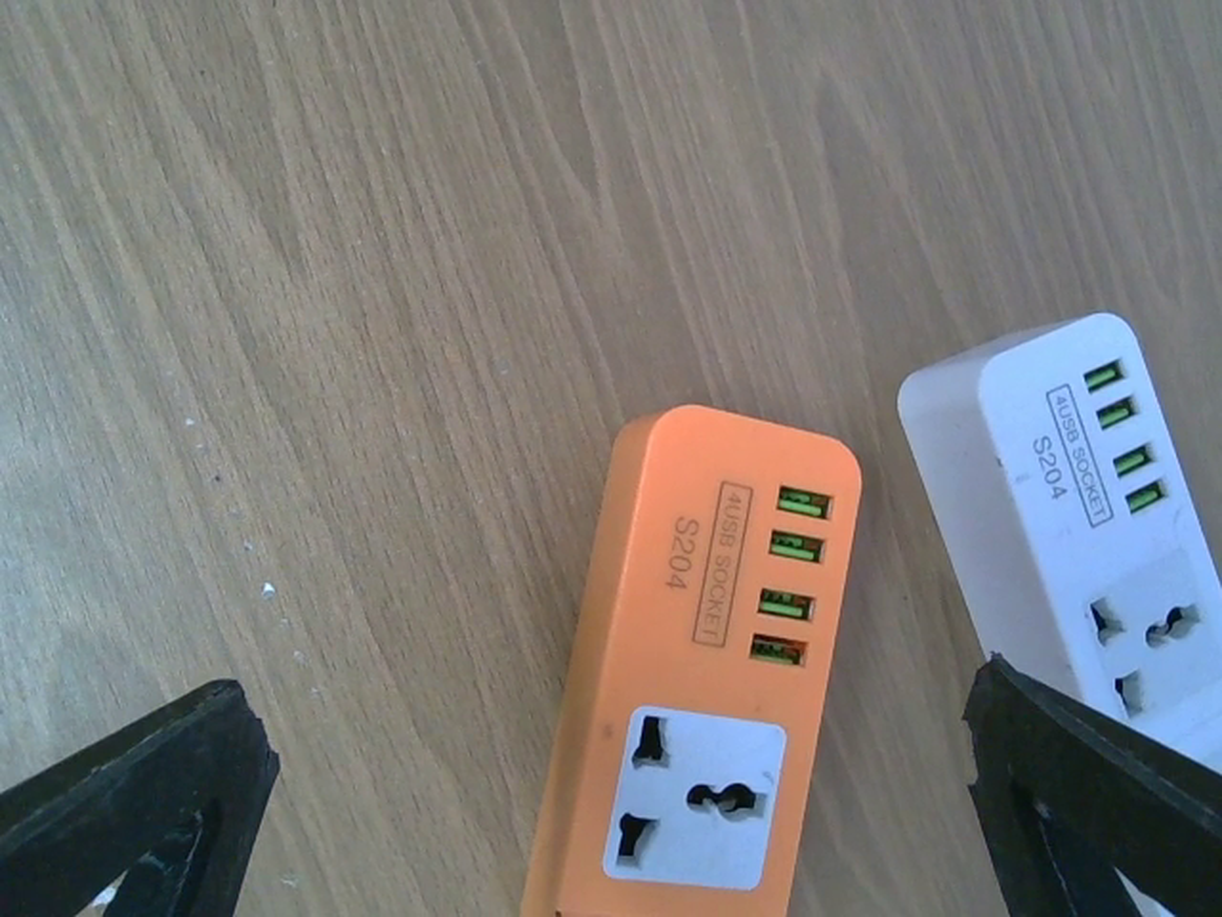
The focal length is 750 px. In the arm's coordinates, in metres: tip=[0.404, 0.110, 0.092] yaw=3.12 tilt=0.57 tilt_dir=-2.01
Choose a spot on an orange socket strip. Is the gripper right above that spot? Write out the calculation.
Orange socket strip: at (722, 543)
Where the gripper would land: (531, 622)
Offset right in the picture ≈ 0.035 m
Offset up in the picture ≈ 0.019 m
Picture right, in the arm's axes = (cos(yaw), sin(yaw)) = (cos(3.12), sin(3.12)) = (-1.000, 0.022)
Picture up, in the arm's axes = (-sin(yaw), cos(yaw)) = (-0.022, -1.000)
Move = offset right · picture right + offset up · picture up = 0.035 · (-1.000, 0.022) + 0.019 · (-0.022, -1.000) = (-0.035, -0.018) m
Goal = tip + move = (0.404, 0.110) + (-0.035, -0.018) = (0.369, 0.092) m
Distance to move = √((-0.035)² + (-0.018)²) = 0.039 m
Lined up (within 0.02 m)? 0.039 ≥ 0.02, so no
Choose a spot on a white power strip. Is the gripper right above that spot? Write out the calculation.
White power strip: at (1037, 428)
Where the gripper would land: (531, 622)
Offset right in the picture ≈ 0.113 m
Offset up in the picture ≈ 0.043 m
Picture right, in the arm's axes = (cos(yaw), sin(yaw)) = (cos(3.12), sin(3.12)) = (-1.000, 0.022)
Picture up, in the arm's axes = (-sin(yaw), cos(yaw)) = (-0.022, -1.000)
Move = offset right · picture right + offset up · picture up = 0.113 · (-1.000, 0.022) + 0.043 · (-0.022, -1.000) = (-0.114, -0.041) m
Goal = tip + move = (0.404, 0.110) + (-0.114, -0.041) = (0.290, 0.069) m
Distance to move = √((-0.114)² + (-0.041)²) = 0.121 m
Lined up (within 0.02 m)? 0.121 ≥ 0.02, so no
